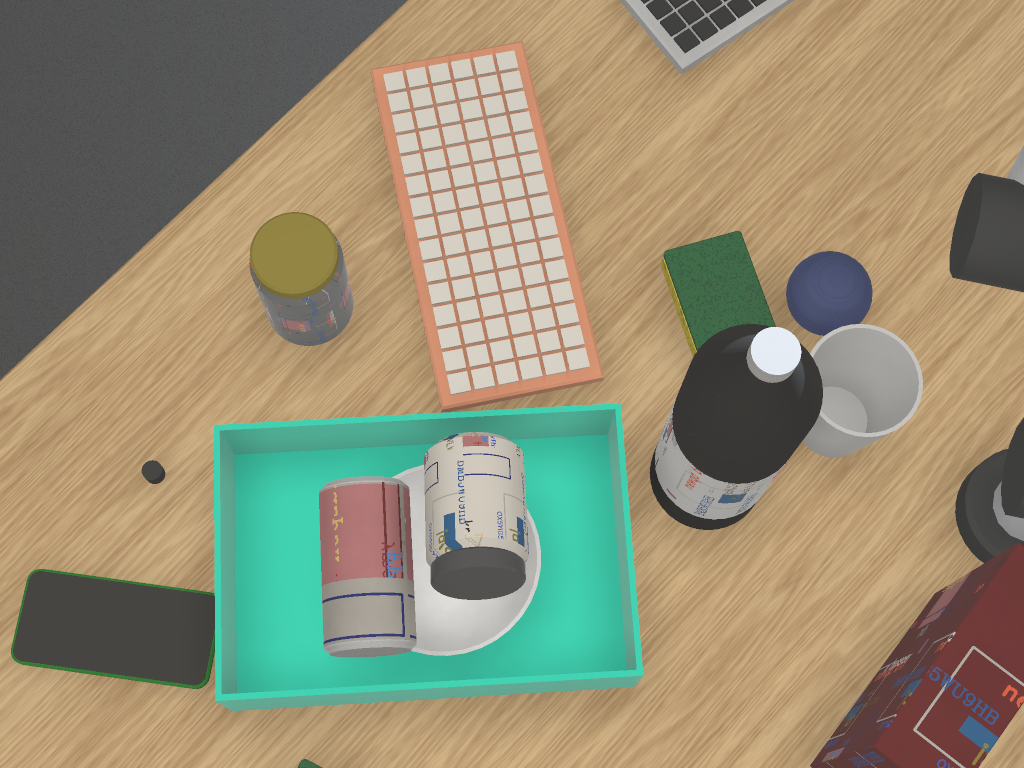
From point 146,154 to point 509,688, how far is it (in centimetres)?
142.5

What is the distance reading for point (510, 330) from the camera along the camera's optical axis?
4.132ft

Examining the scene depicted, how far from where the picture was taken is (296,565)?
3.981 feet

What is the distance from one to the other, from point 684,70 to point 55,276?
49.13 inches

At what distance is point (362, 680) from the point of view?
1189mm

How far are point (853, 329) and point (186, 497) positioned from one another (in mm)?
521

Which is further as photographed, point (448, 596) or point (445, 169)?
point (445, 169)

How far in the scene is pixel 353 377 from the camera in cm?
126.1

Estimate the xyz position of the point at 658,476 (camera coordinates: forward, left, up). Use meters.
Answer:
(1.195, -0.110, -0.069)

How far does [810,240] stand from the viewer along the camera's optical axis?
1301 mm

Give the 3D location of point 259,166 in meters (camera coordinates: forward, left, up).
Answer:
(1.312, 0.208, 0.179)

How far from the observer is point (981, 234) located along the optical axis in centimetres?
104.3

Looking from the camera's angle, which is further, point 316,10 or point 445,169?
point 316,10

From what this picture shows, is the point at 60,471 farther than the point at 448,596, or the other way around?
the point at 60,471

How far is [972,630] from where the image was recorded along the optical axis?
1009 mm

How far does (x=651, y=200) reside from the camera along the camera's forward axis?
1.309m

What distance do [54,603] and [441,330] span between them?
0.359m
